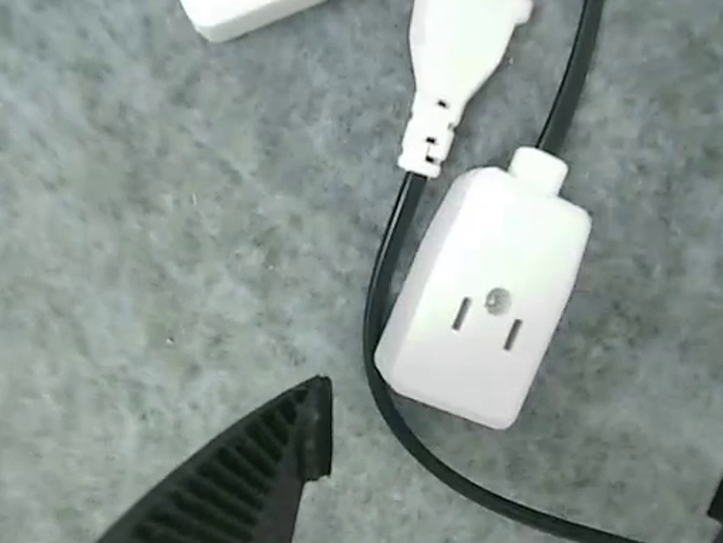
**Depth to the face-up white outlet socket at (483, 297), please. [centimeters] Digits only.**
13.4

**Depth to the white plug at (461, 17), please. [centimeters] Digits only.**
13.1

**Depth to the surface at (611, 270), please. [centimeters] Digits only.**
15.8

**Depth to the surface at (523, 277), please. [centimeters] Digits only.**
13.5

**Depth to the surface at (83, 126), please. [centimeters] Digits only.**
13.9

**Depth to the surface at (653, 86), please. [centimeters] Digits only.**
15.2

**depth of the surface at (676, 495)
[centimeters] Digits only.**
17.0

